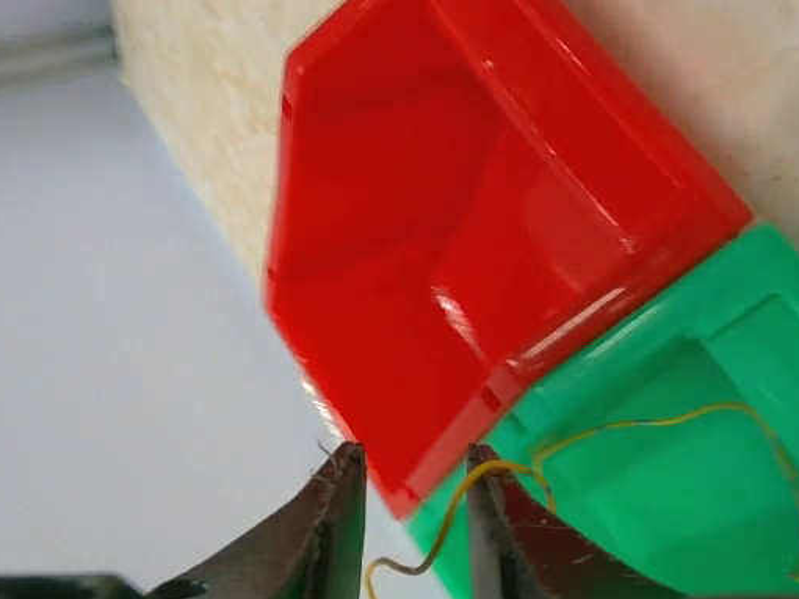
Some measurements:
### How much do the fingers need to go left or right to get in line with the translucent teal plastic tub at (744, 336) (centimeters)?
7.5 centimeters right

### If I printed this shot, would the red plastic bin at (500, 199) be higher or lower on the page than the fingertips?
higher

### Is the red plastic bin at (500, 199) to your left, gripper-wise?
no

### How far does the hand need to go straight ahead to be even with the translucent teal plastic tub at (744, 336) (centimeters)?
2.5 centimeters

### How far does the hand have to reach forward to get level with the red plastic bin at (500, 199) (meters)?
0.143 meters

